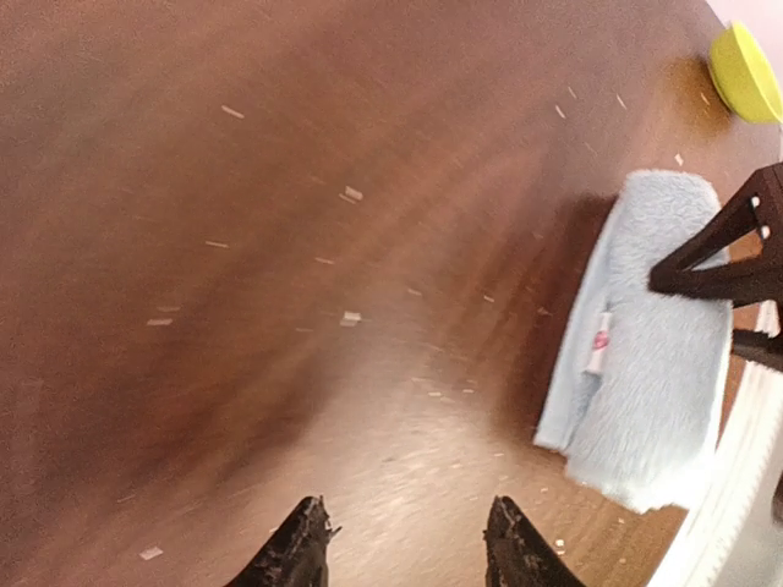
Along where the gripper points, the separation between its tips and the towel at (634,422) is 44mm.
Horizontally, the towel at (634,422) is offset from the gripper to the right.
